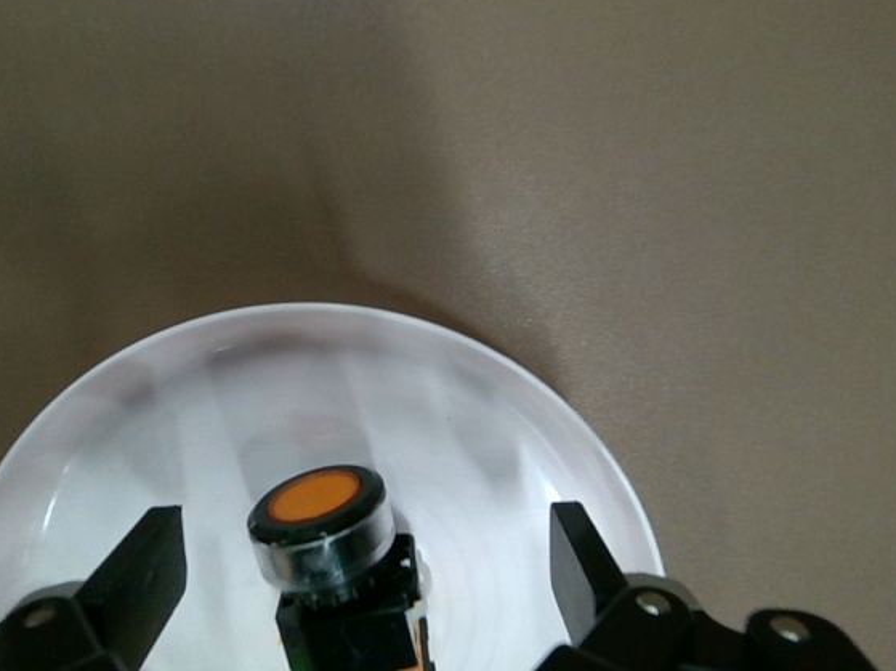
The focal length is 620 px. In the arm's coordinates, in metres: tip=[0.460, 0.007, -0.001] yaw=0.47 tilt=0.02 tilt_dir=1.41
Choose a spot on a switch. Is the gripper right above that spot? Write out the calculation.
Switch: pixel (316, 514)
Spot straight below the gripper: (366, 514)
Offset right in the picture: about -0.010 m
Offset up in the picture: about 0.009 m
Picture right, in the arm's axes = (cos(yaw), sin(yaw)) = (cos(0.47), sin(0.47)) = (0.892, 0.453)
Picture up, in the arm's axes = (-sin(yaw), cos(yaw)) = (-0.453, 0.892)
Move = offset right * picture right + offset up * picture up = -0.010 * (0.892, 0.453) + 0.009 * (-0.453, 0.892) = (-0.013, 0.003) m
New position = tip + move = (0.460, 0.007) + (-0.013, 0.003) = (0.447, 0.010) m
Distance to move = sqrt((-0.013)^2 + 0.003^2) = 0.013 m
Lined up (within 0.02 m)? 0.013 < 0.02, so yes
